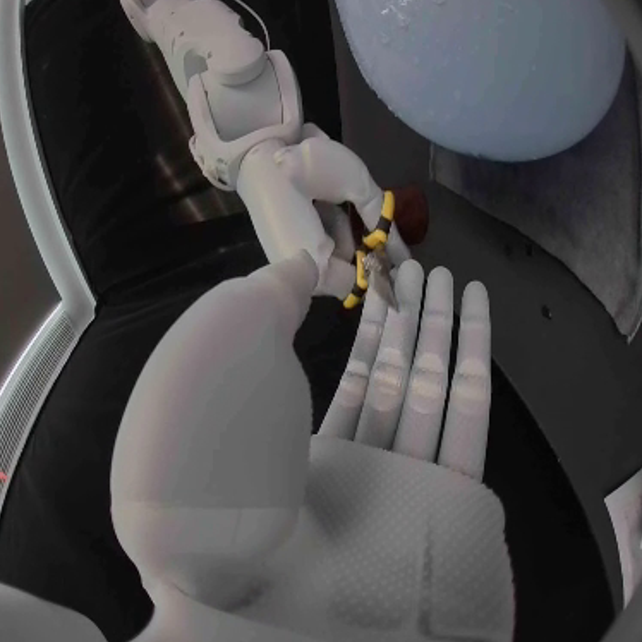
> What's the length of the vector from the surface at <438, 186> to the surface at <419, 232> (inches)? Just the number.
2.6
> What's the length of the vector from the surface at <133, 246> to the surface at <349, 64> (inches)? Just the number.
50.1
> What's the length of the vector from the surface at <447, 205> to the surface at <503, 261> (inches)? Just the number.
4.3
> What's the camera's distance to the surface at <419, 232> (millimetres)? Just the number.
343
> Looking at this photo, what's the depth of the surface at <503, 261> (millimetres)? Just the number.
209
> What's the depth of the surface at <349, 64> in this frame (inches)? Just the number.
16.9
